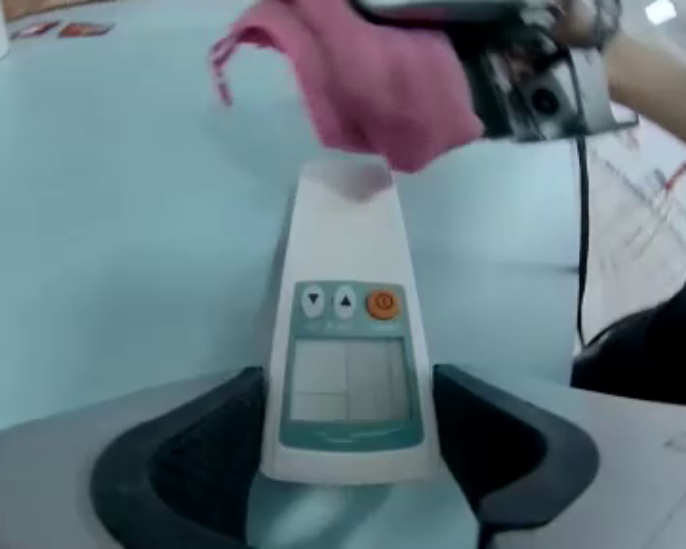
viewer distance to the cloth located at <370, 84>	3.5 inches
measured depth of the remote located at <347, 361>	4.4 inches
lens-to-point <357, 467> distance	3.7 inches
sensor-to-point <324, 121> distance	4.1 inches
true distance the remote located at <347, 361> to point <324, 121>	3.7 inches
